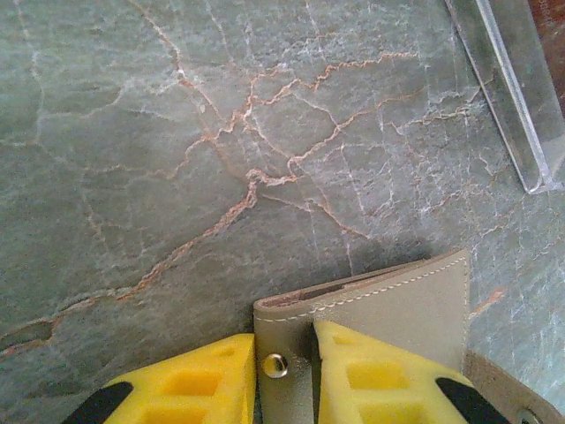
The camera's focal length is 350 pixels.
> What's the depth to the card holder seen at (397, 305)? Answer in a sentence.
Seen from the camera, the card holder seen at (397, 305) lies at a depth of 10.4 cm.
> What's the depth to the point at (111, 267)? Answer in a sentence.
The distance from the camera to the point at (111, 267) is 7.5 cm.
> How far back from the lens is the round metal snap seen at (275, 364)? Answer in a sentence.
The camera sees the round metal snap seen at (275, 364) at a depth of 8.9 cm.
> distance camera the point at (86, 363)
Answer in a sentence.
The z-distance from the camera to the point at (86, 363) is 7.5 cm.
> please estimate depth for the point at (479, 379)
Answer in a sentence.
From the viewpoint of this photo, the point at (479, 379) is 12.8 cm away.
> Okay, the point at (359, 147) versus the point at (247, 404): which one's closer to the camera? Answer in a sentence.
When the point at (359, 147) and the point at (247, 404) are compared by distance to the camera, the closer is the point at (247, 404).
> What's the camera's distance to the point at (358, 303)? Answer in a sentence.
The z-distance from the camera to the point at (358, 303) is 9.6 cm.
